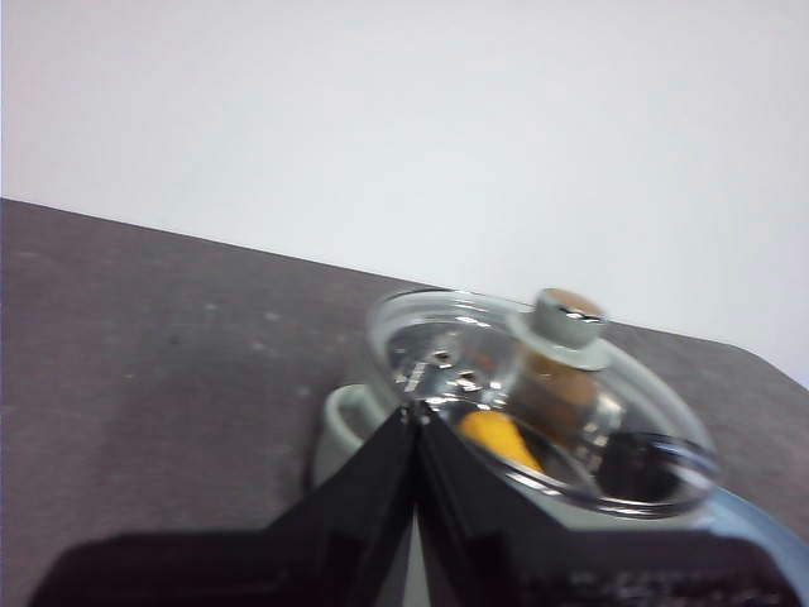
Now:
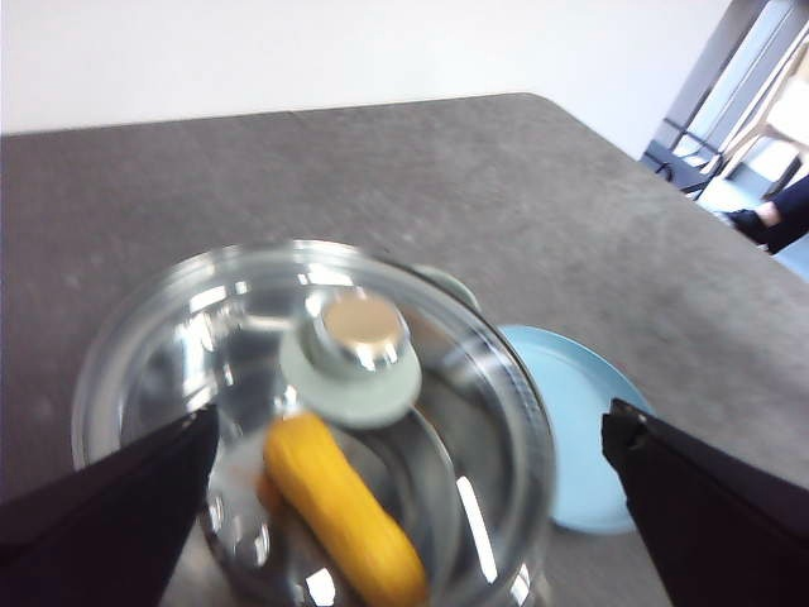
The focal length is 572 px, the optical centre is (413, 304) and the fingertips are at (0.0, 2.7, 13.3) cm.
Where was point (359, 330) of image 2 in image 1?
[570, 302]
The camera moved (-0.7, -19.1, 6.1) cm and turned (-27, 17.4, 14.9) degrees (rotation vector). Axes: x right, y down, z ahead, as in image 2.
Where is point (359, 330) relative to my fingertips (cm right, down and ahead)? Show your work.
Same point in image 1: (570, 302)
Lens distortion: small
Corrected for the turn = (570, 302) rotated by (27, -17.4, -14.9) degrees = (355, -6)
Shift in y = -6 − 330 = -336 px
Pixels from centre = -6 − 304 = -310 px
Depth = (focal length × move down − pixels from centre × move ahead) ÷ shift = (572 × (-19.1) − (-310) × 6.1) ÷ (-336) = (-10925.2 − (-1891)) ÷ (-336) = -9034.2 ÷ (-336) = 26.9 cm
Right of the camera = (x − centre x) × depth ÷ focal length = (359 − 413) × 26.9 ÷ 572 = -2.5 cm
Down from the camera = (y − centre y) × depth ÷ focal length = (330 − 304) × 26.9 ÷ 572 = 1.2 cm
From the fingertips = (right, down, depth) − fingertips = (-2.5, 1.2, 26.9) − (0.0, 2.7, 13.3) = (-2.5, -1.5, 13.6) cm
Would the fingertips close on that exact spot? no
